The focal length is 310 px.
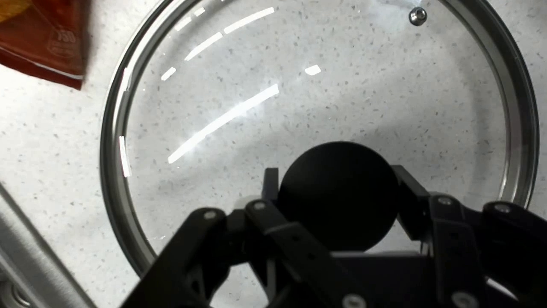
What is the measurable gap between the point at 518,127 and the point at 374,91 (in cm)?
9.1

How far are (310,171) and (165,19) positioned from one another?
120 mm

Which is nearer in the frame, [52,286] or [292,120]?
[292,120]

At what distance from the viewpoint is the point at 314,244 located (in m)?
0.090

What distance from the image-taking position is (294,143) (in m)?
0.237

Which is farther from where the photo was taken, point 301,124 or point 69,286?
point 69,286

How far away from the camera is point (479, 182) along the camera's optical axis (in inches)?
9.90

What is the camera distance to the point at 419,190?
0.136 meters

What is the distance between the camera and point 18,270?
25.8cm

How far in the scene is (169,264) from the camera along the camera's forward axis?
90mm

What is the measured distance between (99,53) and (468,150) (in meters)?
0.282

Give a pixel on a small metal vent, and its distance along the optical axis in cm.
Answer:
[417,16], 21.7 cm

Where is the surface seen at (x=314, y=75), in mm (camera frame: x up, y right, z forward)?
(54, 27, 225)

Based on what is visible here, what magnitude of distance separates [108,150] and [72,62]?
0.069 metres

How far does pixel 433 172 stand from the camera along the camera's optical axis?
24.8cm

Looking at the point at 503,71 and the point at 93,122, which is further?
the point at 93,122

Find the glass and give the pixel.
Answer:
[239, 141]

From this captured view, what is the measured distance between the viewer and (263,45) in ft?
0.716

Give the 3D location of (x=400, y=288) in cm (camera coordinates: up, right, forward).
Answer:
(-3.5, 3.2, 8.0)
